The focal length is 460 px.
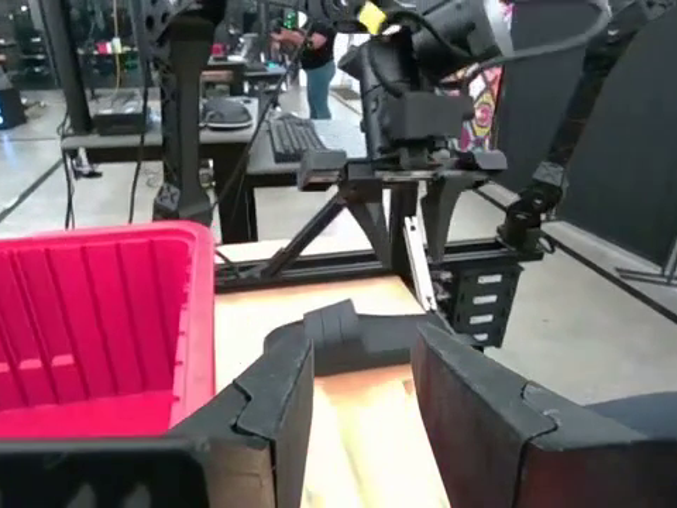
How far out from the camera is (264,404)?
0.066m

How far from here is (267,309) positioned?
26.57 inches

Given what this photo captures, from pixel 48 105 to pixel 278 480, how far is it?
22.191 ft

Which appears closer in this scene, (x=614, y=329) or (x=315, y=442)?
(x=315, y=442)

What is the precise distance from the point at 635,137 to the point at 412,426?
2.681 m

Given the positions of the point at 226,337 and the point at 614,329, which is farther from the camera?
the point at 614,329

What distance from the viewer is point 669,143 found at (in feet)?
7.771

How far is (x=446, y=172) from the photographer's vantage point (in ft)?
1.313

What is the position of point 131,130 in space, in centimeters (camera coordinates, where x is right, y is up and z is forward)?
(-50.0, 29.8, 108.0)

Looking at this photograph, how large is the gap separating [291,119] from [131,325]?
3.805 feet

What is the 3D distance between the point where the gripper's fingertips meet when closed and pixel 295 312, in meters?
0.572

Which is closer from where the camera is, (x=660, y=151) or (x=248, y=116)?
(x=248, y=116)

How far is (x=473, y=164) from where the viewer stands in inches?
16.06

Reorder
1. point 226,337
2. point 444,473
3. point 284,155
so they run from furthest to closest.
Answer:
1. point 284,155
2. point 226,337
3. point 444,473

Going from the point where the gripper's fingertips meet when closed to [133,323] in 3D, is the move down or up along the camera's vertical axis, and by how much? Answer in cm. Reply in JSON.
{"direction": "down", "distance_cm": 5.2}

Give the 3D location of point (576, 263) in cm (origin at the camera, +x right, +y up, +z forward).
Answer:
(136.4, -5.3, 268.0)

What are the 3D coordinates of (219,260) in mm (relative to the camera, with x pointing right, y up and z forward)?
(-205, -11, 775)

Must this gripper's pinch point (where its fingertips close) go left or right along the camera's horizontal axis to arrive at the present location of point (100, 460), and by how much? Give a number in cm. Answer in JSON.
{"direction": "left", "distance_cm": 2.4}

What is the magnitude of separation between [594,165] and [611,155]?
13.2cm

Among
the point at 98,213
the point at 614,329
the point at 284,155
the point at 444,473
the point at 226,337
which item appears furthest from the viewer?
the point at 98,213

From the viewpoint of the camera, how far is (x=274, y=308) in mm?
679

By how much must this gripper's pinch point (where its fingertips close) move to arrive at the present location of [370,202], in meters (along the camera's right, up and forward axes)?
(0.022, 0.065, 0.288)

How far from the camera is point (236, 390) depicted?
7.1cm

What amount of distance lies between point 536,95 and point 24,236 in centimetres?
327.8

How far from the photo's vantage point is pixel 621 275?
8.309 feet

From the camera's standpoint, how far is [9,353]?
1.457ft

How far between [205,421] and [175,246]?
15.81 inches
